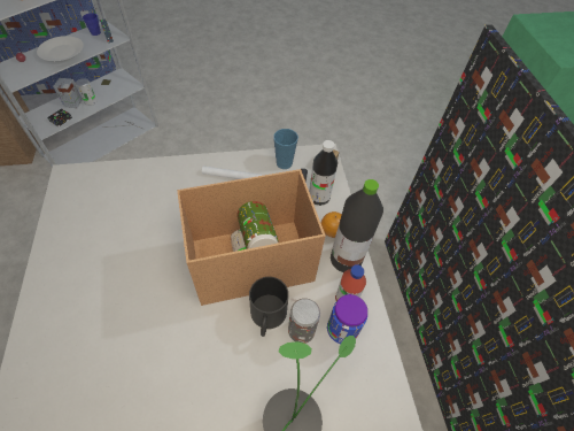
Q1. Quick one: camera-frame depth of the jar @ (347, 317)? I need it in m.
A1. 0.843

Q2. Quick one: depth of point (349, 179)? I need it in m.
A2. 2.185

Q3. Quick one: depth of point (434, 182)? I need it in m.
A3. 1.417

